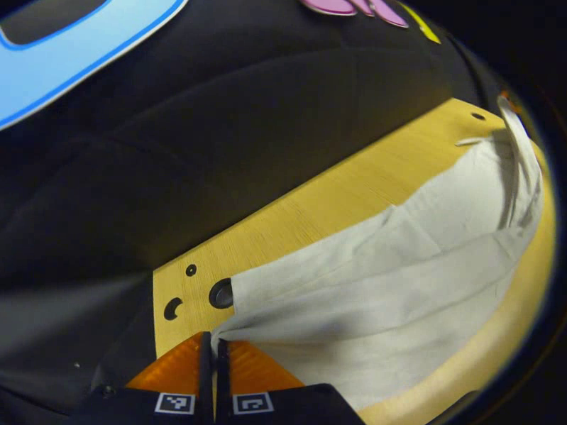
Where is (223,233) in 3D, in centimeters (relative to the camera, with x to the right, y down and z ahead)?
(-10.6, 4.2, 39.4)

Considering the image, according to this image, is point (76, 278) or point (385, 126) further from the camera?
point (385, 126)

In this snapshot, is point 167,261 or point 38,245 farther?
point 167,261

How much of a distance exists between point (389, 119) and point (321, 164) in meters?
0.190

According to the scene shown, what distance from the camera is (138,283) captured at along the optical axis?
352 mm

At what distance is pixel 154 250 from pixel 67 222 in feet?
0.522

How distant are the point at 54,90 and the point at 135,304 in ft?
1.464

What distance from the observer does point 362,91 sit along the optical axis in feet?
0.973

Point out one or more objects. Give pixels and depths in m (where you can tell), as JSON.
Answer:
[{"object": "black cloth wall", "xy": [187, 149], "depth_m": 0.236}, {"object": "white trousers", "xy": [400, 284]}]

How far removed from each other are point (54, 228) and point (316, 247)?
0.367 metres

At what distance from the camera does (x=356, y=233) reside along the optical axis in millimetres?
309

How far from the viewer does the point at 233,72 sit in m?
0.195

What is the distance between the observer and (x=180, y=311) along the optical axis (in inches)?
11.57

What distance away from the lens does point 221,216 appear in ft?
1.169

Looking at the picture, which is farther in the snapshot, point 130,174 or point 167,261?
point 167,261

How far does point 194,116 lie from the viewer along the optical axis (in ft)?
0.691

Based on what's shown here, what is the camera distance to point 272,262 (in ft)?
1.015

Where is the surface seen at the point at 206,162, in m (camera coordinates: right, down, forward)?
(-0.092, -0.072, 0.264)
